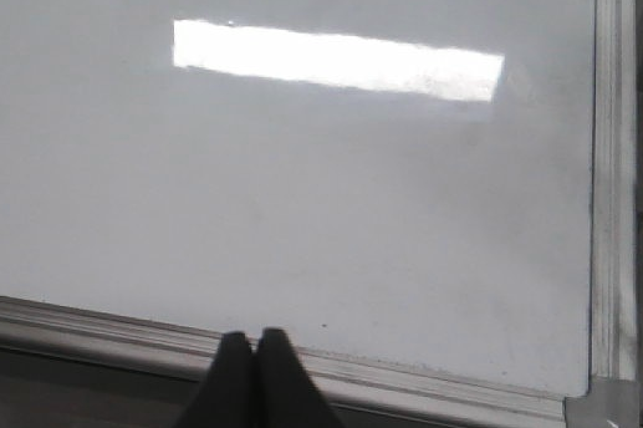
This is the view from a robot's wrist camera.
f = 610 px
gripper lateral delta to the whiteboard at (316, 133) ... right: 32 millimeters
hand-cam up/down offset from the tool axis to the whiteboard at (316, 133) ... up: 3 millimeters
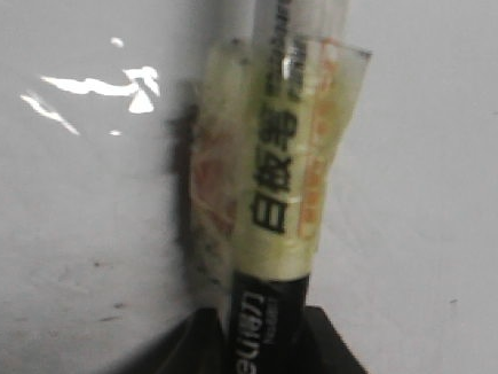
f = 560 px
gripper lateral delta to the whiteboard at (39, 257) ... left: 36 millimeters
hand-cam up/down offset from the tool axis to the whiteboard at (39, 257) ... up: 28 millimeters
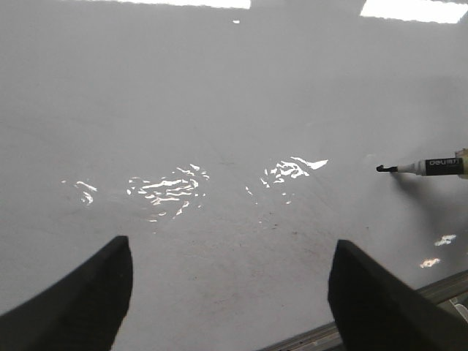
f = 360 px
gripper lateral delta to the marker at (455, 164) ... right: 164 millimeters
